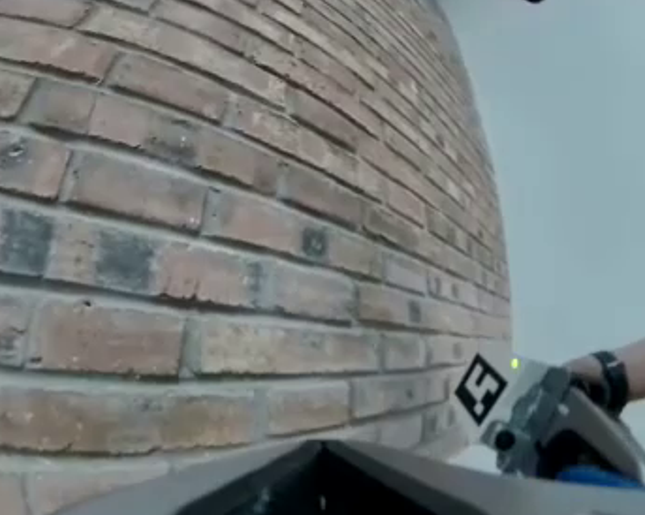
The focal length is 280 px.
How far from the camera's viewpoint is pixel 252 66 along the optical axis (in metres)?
0.296

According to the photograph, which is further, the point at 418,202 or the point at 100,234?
the point at 418,202

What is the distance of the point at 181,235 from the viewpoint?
0.210 metres

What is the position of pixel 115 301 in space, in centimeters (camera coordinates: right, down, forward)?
(-14.4, 2.7, 16.8)

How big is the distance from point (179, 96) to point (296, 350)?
263mm

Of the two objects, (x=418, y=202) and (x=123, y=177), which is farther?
(x=418, y=202)

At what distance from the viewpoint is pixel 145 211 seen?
0.642 ft

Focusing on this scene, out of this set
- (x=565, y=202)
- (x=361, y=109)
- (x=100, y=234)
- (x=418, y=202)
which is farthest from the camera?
(x=565, y=202)

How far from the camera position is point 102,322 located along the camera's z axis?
0.521 feet

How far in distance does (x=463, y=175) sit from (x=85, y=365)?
76.4 centimetres

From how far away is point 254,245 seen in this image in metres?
0.252

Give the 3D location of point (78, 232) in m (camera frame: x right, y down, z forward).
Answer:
(-0.169, -0.023, 0.160)

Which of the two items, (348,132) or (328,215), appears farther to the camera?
(348,132)

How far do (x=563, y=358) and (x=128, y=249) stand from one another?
0.949 meters

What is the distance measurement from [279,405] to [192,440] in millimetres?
83

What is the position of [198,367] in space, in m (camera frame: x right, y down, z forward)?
(-0.096, 0.083, 0.195)

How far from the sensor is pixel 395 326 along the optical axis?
0.364m

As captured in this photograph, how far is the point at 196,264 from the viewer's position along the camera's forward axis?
21.3 cm

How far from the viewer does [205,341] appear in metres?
0.204

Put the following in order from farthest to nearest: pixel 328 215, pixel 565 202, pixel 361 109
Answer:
1. pixel 565 202
2. pixel 361 109
3. pixel 328 215

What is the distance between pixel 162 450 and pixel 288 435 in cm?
11.5

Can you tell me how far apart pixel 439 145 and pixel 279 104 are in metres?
0.418

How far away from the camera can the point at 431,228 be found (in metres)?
0.482
